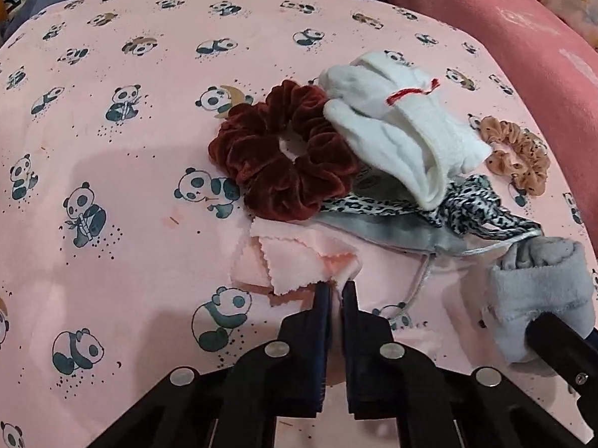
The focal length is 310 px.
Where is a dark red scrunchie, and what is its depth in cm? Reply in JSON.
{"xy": [282, 189], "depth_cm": 13.5}
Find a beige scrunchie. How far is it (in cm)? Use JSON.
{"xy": [528, 174], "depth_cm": 21.9}
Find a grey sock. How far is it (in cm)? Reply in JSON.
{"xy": [542, 273], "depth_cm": 10.9}
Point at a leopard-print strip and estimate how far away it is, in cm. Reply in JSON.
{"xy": [470, 207], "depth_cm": 15.0}
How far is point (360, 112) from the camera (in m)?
0.155
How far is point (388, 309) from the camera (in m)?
0.145
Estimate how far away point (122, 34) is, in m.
0.194
